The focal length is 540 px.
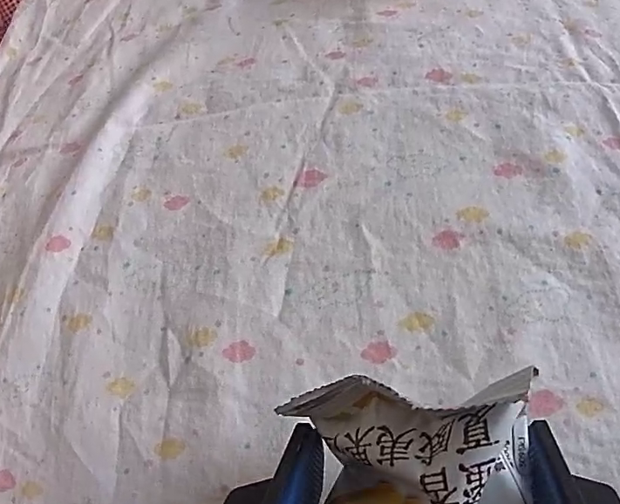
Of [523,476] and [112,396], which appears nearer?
[523,476]

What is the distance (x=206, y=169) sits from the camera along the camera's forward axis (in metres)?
0.202

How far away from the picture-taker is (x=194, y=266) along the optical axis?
17.7 centimetres

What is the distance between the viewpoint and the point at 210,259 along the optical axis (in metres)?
0.177

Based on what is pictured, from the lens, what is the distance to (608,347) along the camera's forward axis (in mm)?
136

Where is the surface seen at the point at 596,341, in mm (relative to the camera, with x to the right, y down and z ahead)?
(82, 25, 138)

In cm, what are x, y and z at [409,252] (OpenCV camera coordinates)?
(3.1, 0.0, 16.6)

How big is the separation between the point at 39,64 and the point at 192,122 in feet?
0.473

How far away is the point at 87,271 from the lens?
0.600ft

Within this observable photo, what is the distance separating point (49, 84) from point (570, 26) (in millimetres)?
277

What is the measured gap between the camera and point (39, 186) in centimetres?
21.5

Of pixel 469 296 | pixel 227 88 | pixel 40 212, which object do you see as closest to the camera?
pixel 469 296

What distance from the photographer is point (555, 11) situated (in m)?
0.241

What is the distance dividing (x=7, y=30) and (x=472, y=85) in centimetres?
31.1

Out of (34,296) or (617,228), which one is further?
(34,296)

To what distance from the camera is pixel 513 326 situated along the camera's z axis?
146 mm

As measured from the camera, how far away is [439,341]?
147 millimetres

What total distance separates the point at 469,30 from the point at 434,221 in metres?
0.120

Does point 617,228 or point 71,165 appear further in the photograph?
point 71,165

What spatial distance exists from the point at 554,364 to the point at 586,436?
0.023 meters

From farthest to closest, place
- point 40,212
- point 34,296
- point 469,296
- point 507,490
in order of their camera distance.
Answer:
1. point 40,212
2. point 34,296
3. point 469,296
4. point 507,490

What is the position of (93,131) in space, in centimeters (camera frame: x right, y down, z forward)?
(-10.1, -5.6, 22.9)

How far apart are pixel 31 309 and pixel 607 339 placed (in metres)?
0.193
